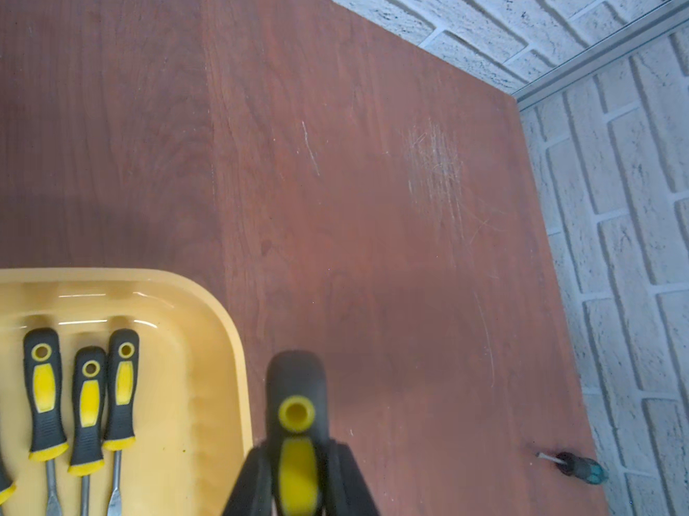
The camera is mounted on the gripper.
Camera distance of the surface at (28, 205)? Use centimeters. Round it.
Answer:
Estimated at 19 centimeters.
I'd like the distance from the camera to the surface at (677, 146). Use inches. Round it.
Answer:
That's 23 inches.
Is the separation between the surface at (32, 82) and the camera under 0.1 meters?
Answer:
No.
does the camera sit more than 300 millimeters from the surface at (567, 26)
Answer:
Yes.
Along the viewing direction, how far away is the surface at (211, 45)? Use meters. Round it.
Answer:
0.30 meters or so.
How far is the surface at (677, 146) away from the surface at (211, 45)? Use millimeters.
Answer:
That's roughly 680 millimeters.
